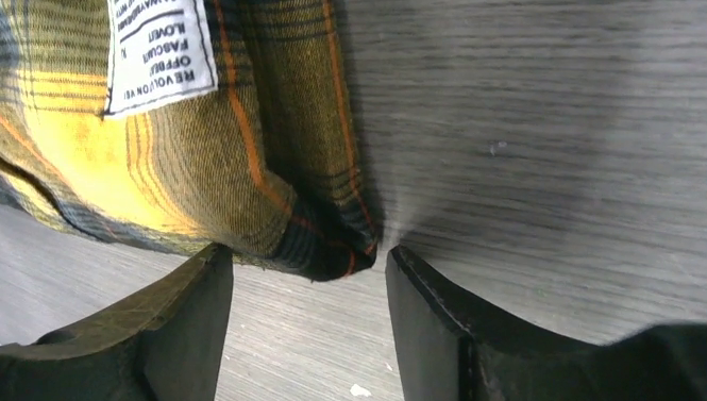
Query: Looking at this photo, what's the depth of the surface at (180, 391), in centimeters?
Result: 8.9 cm
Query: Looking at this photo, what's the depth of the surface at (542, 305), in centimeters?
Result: 13.6 cm
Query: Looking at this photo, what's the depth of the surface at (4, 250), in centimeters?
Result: 34.3 cm
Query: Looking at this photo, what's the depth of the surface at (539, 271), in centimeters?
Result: 13.1 cm
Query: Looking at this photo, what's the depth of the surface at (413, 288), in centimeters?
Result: 10.8 cm
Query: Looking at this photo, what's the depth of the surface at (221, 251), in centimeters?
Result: 13.1 cm
